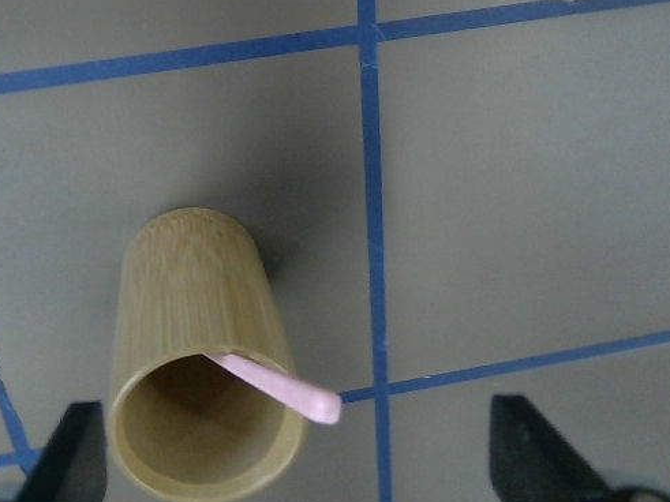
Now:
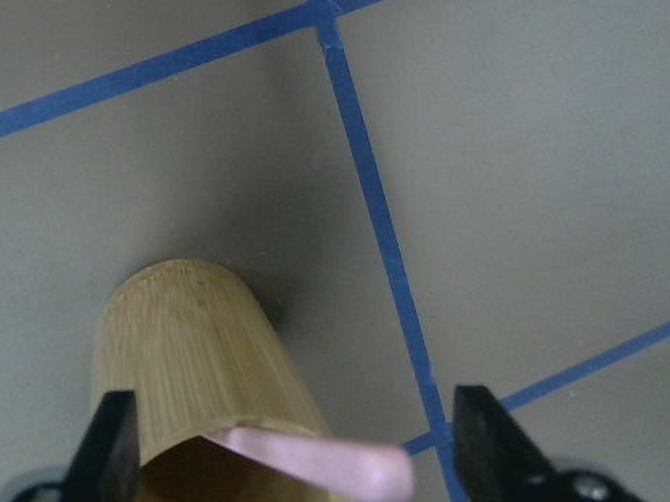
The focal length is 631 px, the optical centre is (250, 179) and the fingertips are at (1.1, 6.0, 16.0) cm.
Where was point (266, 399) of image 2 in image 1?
[256, 337]
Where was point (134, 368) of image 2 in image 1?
[161, 292]
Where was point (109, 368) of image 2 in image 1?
[141, 287]
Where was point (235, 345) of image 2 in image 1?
[239, 290]
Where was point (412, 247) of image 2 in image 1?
[394, 240]
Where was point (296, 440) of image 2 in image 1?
[274, 374]
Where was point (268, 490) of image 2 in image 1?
[240, 400]
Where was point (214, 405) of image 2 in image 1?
[219, 334]
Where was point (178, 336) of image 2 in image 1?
[197, 274]
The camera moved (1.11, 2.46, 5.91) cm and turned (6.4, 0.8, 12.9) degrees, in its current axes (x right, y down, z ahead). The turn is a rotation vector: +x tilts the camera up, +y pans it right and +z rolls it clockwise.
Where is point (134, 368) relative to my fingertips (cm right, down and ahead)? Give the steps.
In image 1: (161, 292)
Lens distortion: small
Without the rotation = (161, 292) rotated by (-6.4, -0.8, -12.9) degrees = (186, 385)
Disparity in x = 186 - 134 = 52 px
Pixels from centre = 186 - 250 = -64 px
Depth = (focal length · move right - pixels from centre · move ahead) / disparity = (631 · 1.11 - (-64) · 5.91) / 52 = (700.41 - (-378.24)) / 52 = 1078.65 / 52 = 20.7 cm
Right of the camera = (x - centre x) · depth / focal length = (134 - 250) · 20.7 / 631 = -3.8 cm
Down from the camera = (y - centre y) · depth / focal length = (368 - 179) · 20.7 / 631 = 6.2 cm
From the fingertips = (right, down, depth) - fingertips = (-3.8, 6.2, 20.7) - (1.1, 6.0, 16.0) = (-4.9, 0.2, 4.7) cm
Between the fingers? no
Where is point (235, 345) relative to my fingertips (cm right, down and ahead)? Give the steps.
In image 1: (239, 290)
Lens distortion: small
Without the rotation = (239, 290) rotated by (-6.4, -0.8, -12.9) degrees = (264, 364)
Disparity in x = 264 - 235 = 29 px
Pixels from centre = 264 - 250 = 14 px
Depth = (focal length · move right - pixels from centre · move ahead) / disparity = (631 · 1.11 - 14 · 5.91) / 29 = (700.41 - 82.74) / 29 = 617.67 / 29 = 21.3 cm
Right of the camera = (x - centre x) · depth / focal length = (235 - 250) · 21.3 / 631 = -0.5 cm
Down from the camera = (y - centre y) · depth / focal length = (345 - 179) · 21.3 / 631 = 5.6 cm
From the fingertips = (right, down, depth) - fingertips = (-0.5, 5.6, 21.3) - (1.1, 6.0, 16.0) = (-1.6, -0.4, 5.3) cm
Between the fingers? no
